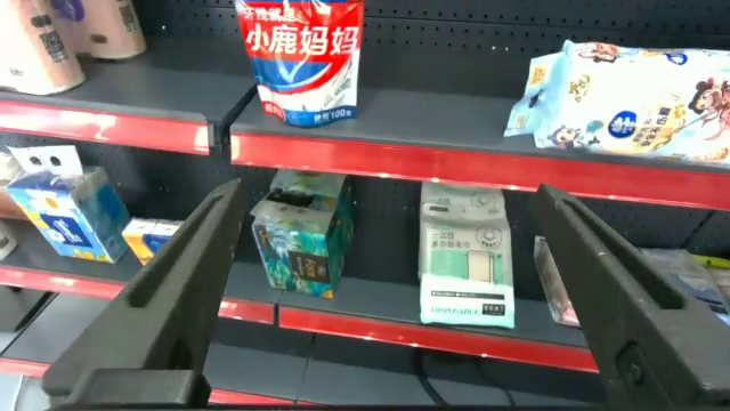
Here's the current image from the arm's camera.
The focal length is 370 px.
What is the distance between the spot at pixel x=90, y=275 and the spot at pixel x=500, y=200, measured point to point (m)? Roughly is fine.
0.82

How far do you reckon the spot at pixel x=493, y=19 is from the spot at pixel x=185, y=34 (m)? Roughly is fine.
0.53

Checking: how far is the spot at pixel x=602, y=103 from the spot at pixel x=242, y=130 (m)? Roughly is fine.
0.40

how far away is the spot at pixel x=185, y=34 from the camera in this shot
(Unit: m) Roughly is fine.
0.67

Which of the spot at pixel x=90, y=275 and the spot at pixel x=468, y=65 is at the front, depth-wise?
spot at pixel x=468, y=65

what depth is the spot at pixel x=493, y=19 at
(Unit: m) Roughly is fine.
0.58

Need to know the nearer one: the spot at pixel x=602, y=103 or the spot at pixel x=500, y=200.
spot at pixel x=602, y=103

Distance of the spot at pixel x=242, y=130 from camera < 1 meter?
Yes

